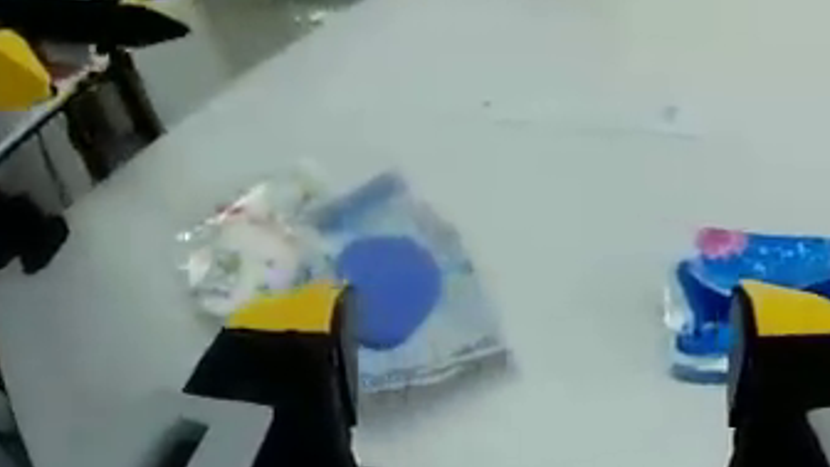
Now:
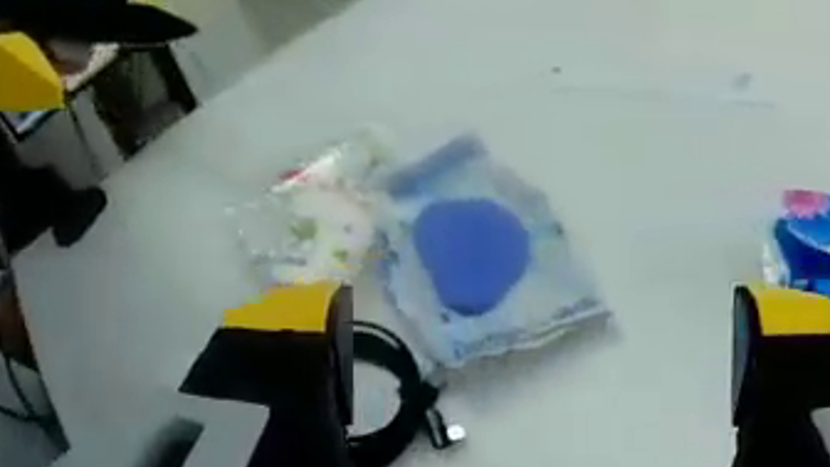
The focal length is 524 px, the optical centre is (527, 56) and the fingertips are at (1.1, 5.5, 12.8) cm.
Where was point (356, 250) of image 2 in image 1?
[279, 284]
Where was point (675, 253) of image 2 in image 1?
[583, 292]
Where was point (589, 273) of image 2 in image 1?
[494, 310]
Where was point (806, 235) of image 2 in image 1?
[710, 279]
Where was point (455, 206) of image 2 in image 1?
[376, 242]
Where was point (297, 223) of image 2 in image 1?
[224, 257]
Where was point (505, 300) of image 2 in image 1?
[413, 335]
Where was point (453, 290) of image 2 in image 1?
[366, 324]
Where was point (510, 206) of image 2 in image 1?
[426, 243]
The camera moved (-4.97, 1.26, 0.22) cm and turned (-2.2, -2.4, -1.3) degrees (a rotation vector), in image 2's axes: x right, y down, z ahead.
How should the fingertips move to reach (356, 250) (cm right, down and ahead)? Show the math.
Same point in image 1: (279, 284)
Lens distortion: too large to triangulate
Estimated depth ≈ 33.3 cm
Right of the camera ≈ -11.9 cm
Down from the camera ≈ 13.5 cm
Offset = (right, down, depth) - fingertips = (-11.9, 13.5, 33.3) - (1.1, 5.5, 12.8) = (-13.0, 8.0, 20.5) cm
Between the fingers? no
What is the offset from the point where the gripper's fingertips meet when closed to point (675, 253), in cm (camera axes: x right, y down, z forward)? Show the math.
Same point in image 1: (583, 292)
Lens distortion: too large to triangulate
Estimated depth ≈ 31.4 cm
Right of the camera ≈ 9.6 cm
Down from the camera ≈ 12.8 cm
Offset = (right, down, depth) - fingertips = (9.6, 12.8, 31.4) - (1.1, 5.5, 12.8) = (8.5, 7.3, 18.6) cm
Between the fingers? no
